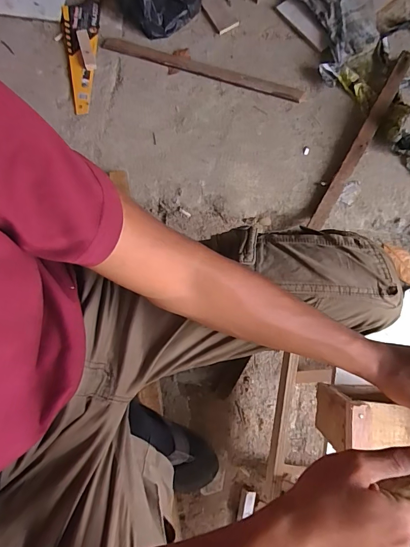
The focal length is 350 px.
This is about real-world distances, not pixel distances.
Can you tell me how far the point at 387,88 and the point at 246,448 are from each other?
88.9 cm

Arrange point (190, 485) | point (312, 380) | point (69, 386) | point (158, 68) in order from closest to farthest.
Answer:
point (69, 386) < point (190, 485) < point (312, 380) < point (158, 68)

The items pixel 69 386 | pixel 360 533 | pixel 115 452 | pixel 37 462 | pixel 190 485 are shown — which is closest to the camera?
pixel 360 533

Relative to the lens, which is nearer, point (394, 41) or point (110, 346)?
point (110, 346)

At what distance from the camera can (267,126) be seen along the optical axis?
0.844m

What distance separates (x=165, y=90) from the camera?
86.2cm

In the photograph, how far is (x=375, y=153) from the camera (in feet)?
2.688

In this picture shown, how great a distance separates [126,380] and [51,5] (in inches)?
38.16

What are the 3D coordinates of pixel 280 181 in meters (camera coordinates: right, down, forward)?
(0.179, -0.216, 0.821)

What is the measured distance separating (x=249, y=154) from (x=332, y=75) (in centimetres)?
28.7

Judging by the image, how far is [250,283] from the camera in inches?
14.00

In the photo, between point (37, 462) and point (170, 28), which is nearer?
point (37, 462)

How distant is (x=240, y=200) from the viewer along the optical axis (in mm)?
816

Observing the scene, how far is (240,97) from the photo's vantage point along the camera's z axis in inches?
33.47

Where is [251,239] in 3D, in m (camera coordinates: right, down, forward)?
(0.058, -0.043, 0.438)

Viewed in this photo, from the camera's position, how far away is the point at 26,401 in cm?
35.3

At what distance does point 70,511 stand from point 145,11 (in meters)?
1.010

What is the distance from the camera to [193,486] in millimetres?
682

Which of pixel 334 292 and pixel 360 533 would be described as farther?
pixel 334 292

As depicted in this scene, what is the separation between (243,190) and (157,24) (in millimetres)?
483

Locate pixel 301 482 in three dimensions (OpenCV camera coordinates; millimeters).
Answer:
(79, 172, 304)

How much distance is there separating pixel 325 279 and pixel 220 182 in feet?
1.537

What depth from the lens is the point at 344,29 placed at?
85.5 centimetres
